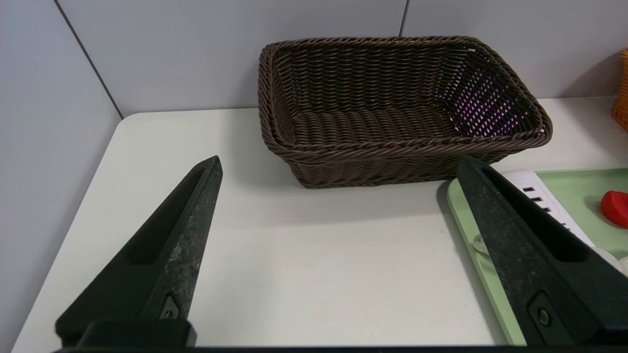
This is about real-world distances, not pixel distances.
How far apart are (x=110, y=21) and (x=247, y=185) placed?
0.833 feet

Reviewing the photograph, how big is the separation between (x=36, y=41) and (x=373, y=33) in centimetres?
37.8

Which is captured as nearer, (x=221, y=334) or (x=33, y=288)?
(x=221, y=334)

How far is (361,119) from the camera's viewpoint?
0.46 m

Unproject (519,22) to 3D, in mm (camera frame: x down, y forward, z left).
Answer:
(-200, 413, -275)

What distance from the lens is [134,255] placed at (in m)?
0.07

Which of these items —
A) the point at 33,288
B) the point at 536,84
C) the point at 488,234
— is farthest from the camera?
the point at 536,84

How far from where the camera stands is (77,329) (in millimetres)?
58

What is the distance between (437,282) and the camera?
0.31 m

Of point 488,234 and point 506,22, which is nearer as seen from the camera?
point 488,234

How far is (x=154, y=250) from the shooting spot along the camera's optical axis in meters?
0.07

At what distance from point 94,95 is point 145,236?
0.44 m

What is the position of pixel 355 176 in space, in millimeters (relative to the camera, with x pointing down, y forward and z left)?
(2, 358, -50)

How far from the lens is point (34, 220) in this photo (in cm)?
31.6

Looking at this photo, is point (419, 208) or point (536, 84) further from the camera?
point (536, 84)

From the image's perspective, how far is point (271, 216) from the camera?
36.0cm

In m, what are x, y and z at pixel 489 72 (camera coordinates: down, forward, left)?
(-0.128, 0.394, -0.225)

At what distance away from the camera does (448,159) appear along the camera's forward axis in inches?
13.19

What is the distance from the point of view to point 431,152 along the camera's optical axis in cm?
29.7

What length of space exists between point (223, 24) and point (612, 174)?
527 mm

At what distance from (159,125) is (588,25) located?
61.0 centimetres

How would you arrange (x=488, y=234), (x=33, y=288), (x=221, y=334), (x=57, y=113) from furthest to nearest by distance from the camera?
(x=57, y=113) > (x=33, y=288) > (x=221, y=334) > (x=488, y=234)

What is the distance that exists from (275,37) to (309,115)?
113mm
